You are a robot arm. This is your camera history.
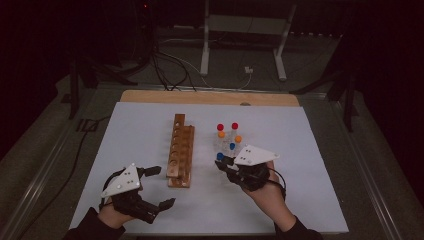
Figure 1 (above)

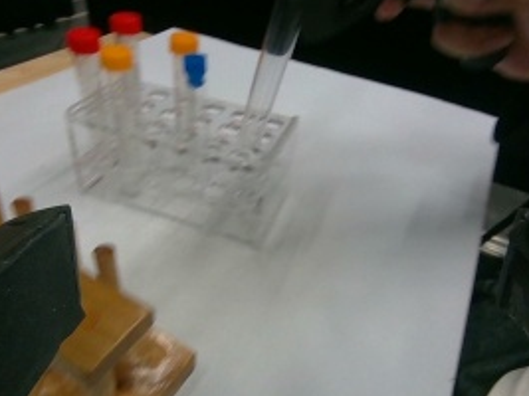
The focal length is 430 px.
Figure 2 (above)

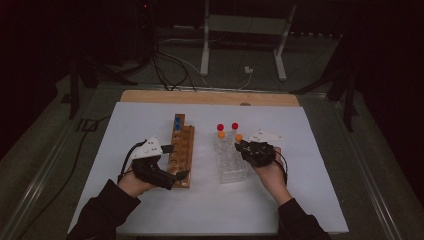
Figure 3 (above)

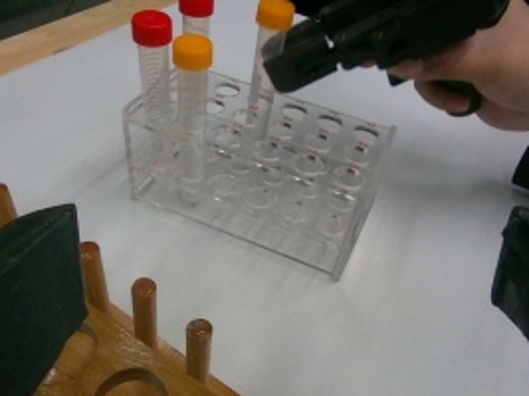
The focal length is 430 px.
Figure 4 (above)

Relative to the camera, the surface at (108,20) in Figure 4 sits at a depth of 54.3 cm.
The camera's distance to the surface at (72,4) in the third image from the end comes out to 254.5 cm.
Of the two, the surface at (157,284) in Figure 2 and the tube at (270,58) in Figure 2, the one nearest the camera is the tube at (270,58) in Figure 2.
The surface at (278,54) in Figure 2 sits 19.9 cm from the camera.
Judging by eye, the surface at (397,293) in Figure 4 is 27.5 cm from the camera.
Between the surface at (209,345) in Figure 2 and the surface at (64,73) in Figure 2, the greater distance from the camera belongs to the surface at (64,73) in Figure 2.
